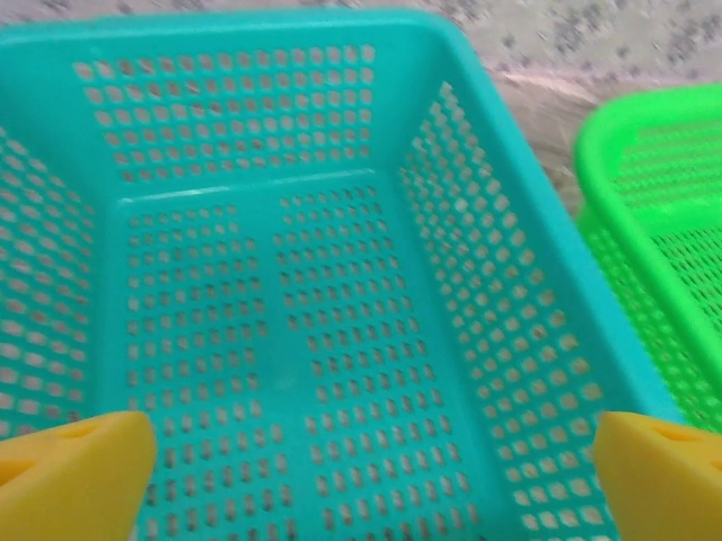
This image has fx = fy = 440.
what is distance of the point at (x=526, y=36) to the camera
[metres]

0.41

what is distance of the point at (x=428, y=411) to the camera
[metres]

0.24

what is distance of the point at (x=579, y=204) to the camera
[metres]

0.34

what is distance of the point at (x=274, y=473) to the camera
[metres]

0.22

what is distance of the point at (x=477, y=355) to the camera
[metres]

0.24

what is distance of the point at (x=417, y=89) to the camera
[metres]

0.28

